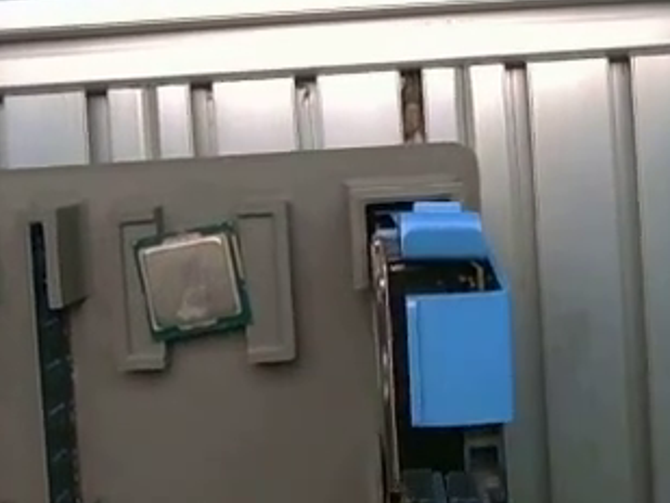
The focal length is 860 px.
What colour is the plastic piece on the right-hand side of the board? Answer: Blue
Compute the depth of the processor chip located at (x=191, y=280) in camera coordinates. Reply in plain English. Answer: 314 mm from the camera.
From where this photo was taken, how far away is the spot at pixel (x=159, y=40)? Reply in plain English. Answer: Estimated at 325 mm.
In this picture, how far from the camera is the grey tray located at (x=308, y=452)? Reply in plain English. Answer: Approximately 331 mm.
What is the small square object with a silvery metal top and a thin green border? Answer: A computer processor (CPU)
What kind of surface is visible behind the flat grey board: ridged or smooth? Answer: Ridged
